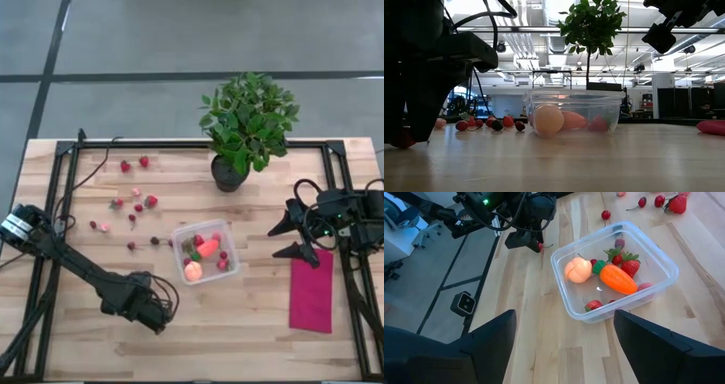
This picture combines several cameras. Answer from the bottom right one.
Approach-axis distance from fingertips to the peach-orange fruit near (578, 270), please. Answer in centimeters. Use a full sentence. The along-axis distance from the fingertips to the peach-orange fruit near (578, 270) works out to 23.0 centimeters.
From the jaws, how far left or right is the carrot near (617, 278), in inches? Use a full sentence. Centering the tool tip on the carrot near (617, 278) calls for a sideways translation of 3.9 inches to the right.
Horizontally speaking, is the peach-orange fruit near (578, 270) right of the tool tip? yes
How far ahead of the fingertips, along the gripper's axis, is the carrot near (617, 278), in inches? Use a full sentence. The forward distance from the fingertips along the gripper's axis to the carrot near (617, 278) is 7.5 inches.
